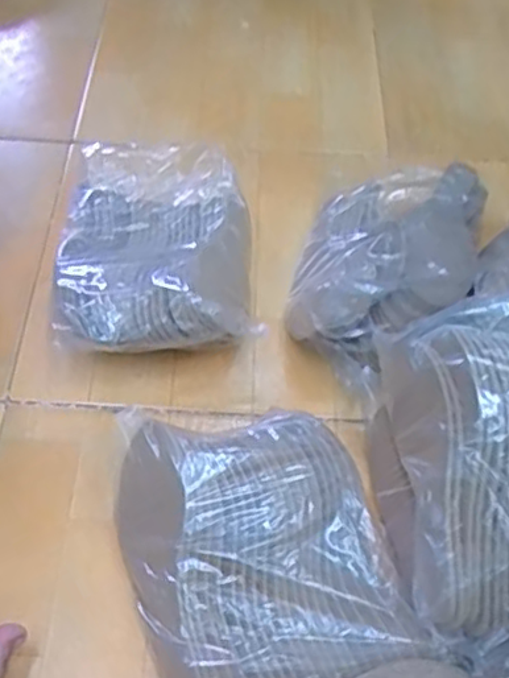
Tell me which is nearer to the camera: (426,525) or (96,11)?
(426,525)

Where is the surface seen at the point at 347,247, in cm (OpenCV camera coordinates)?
(9.1, -8.9, 76.8)

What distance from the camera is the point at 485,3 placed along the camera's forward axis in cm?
122.8

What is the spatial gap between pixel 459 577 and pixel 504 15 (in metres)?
0.967

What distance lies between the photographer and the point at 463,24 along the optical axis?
1.191 meters

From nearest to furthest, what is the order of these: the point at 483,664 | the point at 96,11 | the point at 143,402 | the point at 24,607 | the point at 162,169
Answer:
the point at 483,664 → the point at 24,607 → the point at 143,402 → the point at 162,169 → the point at 96,11

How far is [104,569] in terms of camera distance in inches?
23.09

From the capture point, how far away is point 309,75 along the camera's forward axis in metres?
1.086

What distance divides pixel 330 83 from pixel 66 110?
36.5 centimetres

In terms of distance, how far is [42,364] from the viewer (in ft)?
2.374

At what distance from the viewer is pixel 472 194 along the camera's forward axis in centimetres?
83.7

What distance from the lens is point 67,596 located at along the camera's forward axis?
1.877ft

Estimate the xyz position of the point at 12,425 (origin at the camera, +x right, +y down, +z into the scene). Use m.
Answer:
(-0.228, 0.081, 0.678)

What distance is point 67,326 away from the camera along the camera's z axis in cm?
68.0

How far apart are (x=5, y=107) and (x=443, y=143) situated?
23.16 inches

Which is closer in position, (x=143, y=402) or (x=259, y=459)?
(x=259, y=459)

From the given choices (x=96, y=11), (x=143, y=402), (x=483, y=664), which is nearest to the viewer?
(x=483, y=664)

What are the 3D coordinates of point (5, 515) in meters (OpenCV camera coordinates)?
(-0.217, 0.154, 0.620)

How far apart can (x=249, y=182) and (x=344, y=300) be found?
0.301 meters

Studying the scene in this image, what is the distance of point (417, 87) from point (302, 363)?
520mm

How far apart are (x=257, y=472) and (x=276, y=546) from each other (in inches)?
2.37

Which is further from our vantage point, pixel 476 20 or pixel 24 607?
pixel 476 20

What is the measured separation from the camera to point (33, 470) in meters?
0.650
